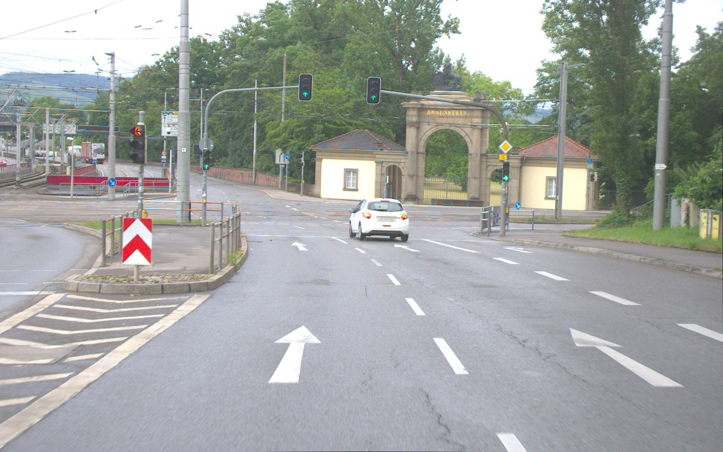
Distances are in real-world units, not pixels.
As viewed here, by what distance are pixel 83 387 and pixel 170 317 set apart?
626 cm

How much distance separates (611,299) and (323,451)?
13.2 m

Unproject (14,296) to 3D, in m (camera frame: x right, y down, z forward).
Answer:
(-5.50, 1.18, 20.56)

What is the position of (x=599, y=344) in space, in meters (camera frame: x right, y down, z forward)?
(2.67, 1.36, 14.33)

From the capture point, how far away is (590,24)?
190 feet

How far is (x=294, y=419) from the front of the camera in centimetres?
916

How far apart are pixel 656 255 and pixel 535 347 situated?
1982 cm

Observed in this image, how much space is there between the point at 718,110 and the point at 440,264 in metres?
33.8

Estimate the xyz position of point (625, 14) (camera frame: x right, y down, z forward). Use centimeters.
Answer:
(1148, -883, 5554)

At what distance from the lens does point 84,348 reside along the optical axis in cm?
1351

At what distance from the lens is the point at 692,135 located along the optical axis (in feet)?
185

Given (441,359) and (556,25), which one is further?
(556,25)

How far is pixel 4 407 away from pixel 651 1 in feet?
160

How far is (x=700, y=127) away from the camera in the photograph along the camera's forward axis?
55892 mm

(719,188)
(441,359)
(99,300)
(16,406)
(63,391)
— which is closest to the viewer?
(16,406)

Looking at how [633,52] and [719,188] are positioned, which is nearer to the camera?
[719,188]

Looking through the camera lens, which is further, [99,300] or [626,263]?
[626,263]

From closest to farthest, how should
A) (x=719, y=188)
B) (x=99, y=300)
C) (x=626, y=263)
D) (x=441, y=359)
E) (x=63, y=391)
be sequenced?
1. (x=63, y=391)
2. (x=441, y=359)
3. (x=99, y=300)
4. (x=626, y=263)
5. (x=719, y=188)

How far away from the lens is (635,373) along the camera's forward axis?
11951mm

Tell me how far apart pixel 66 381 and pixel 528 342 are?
17.9 feet

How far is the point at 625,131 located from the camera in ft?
183

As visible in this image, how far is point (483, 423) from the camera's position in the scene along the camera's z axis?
912 centimetres

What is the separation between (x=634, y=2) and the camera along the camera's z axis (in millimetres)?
55830
